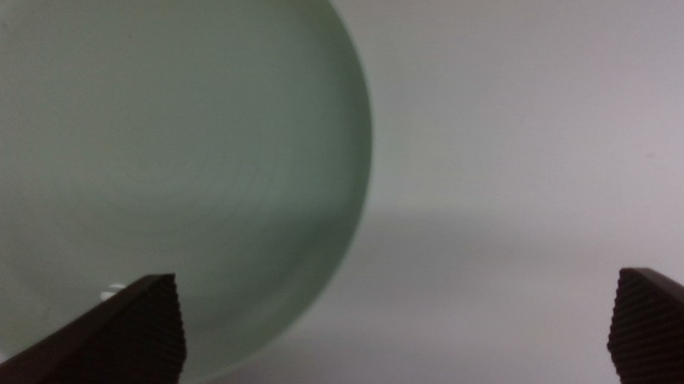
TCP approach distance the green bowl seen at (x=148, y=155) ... 119 millimeters.
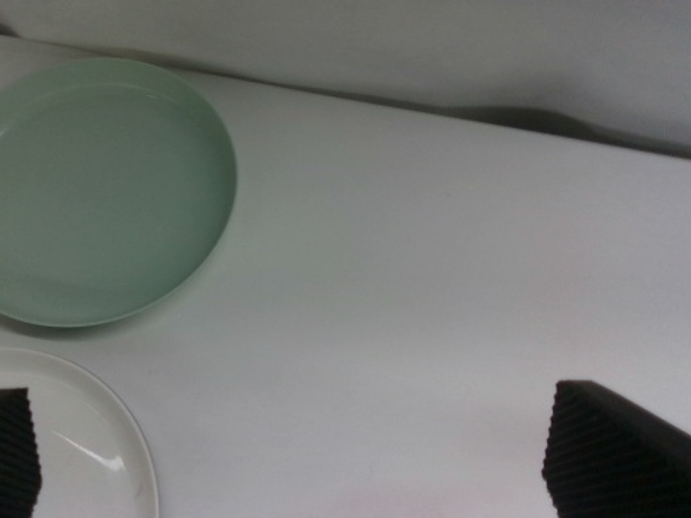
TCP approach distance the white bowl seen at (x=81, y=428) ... 216 millimeters.
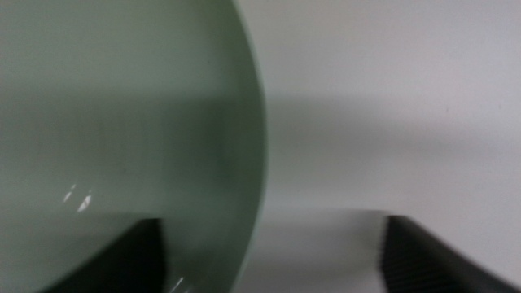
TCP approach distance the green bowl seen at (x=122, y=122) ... 19 millimeters.
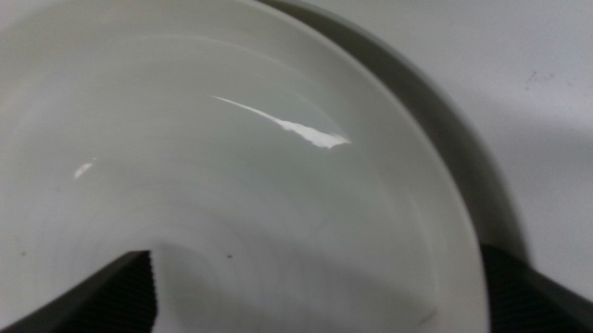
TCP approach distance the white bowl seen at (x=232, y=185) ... 23 millimeters.
